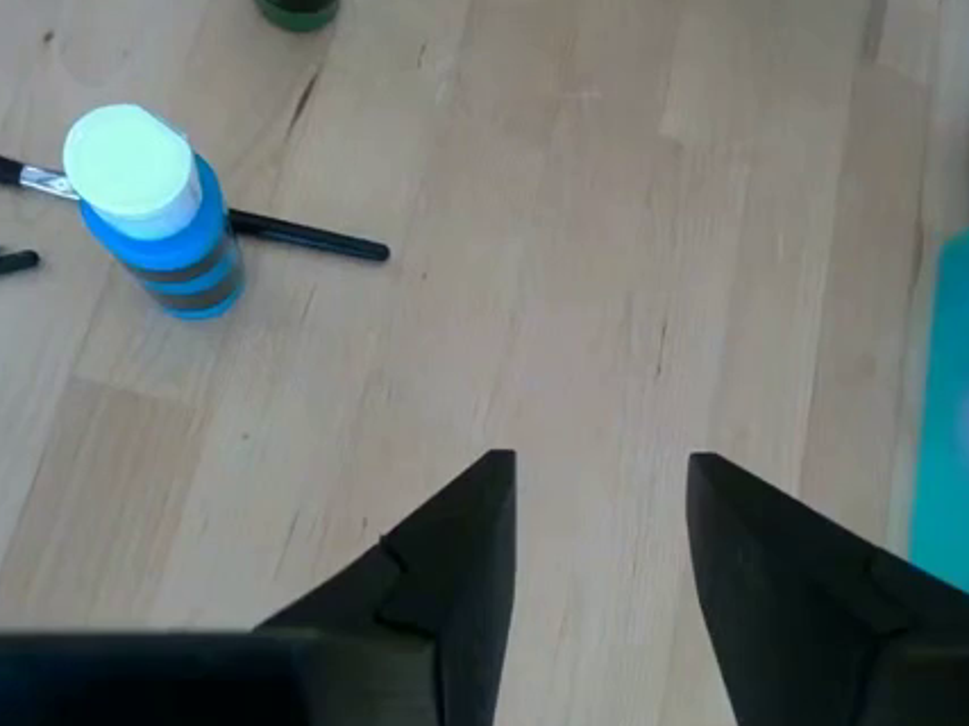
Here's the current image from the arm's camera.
If the brush at (7, 171) gets picked up only if it is not farther from the camera than the blue bottle at (153, 207), does the brush at (7, 171) get picked up?
Answer:
No.
Would the blue bottle at (153, 207) survive a crop that discards the right half of the image?
Answer:
Yes.
If the brush at (7, 171) were perfectly sharp in this shot, would any blur on the blue bottle at (153, 207) come from it being in front of the focus or behind the focus?
Answer:
In front of the focus.
After trading the spots of the blue bottle at (153, 207) and the brush at (7, 171), which way would the blue bottle at (153, 207) have moved in the picture, left or right?
Answer:
Left.
Would it be wrong to say the gripper is to the left of the brush at (7, 171) in the wrist camera image?
Answer:
Yes.
